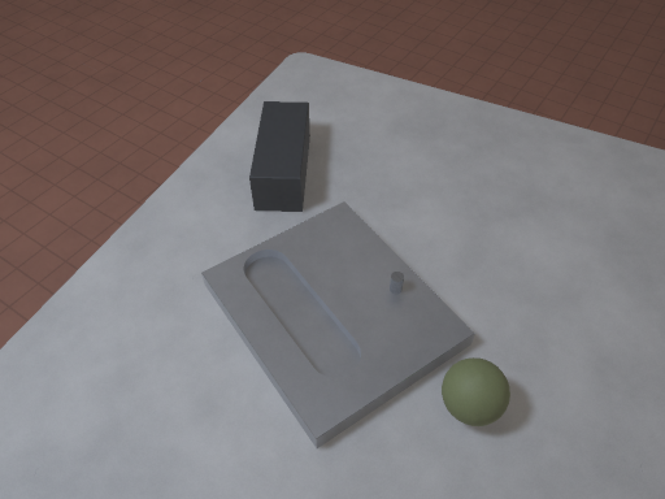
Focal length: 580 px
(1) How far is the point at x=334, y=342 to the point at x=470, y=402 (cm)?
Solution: 10
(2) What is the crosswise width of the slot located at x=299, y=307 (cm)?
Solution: 3
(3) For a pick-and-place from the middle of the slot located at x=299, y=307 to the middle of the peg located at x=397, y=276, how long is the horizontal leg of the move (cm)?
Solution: 7
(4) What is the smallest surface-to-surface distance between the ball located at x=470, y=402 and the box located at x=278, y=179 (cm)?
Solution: 18
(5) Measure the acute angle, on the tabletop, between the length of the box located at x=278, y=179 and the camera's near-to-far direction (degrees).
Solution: 2
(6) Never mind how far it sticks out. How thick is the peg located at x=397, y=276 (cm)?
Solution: 1
